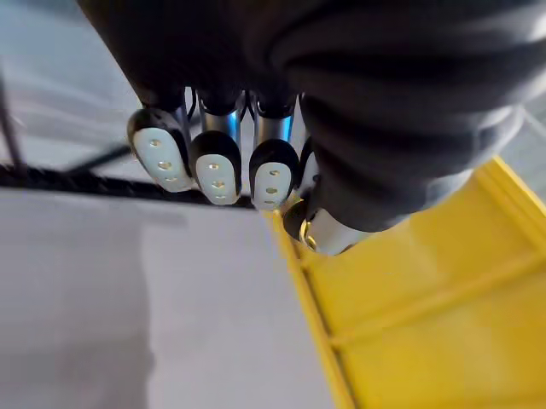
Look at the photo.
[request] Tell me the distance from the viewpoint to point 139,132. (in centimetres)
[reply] 8.8 cm
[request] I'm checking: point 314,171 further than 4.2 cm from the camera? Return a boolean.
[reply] true
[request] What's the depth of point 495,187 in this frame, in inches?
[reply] 8.3 in
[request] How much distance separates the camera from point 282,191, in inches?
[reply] 4.0 in
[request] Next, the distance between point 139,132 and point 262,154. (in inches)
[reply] 1.7 in
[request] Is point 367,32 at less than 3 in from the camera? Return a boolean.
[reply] true
